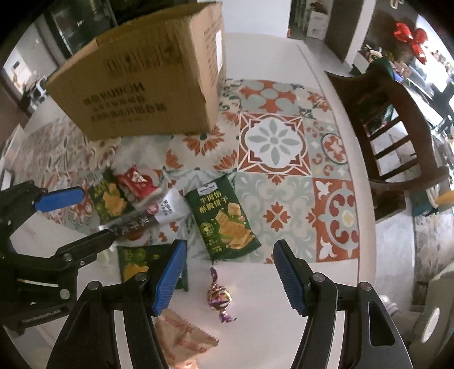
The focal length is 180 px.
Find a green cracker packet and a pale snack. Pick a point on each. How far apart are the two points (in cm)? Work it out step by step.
Green cracker packet: pixel (223, 223), depth ≈ 16.4 cm
Pale snack: pixel (182, 341), depth ≈ 11.0 cm
Difference across the image ≈ 10.8 cm
Depth difference = 16.4 - 11.0 = 5.4 cm
Straight-line distance = √(difference across the image² + depth difference²) = √(10.8² + 5.4²) = 12.1 cm
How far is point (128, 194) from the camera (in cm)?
18.6
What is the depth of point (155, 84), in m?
0.13
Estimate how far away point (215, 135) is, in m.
0.22
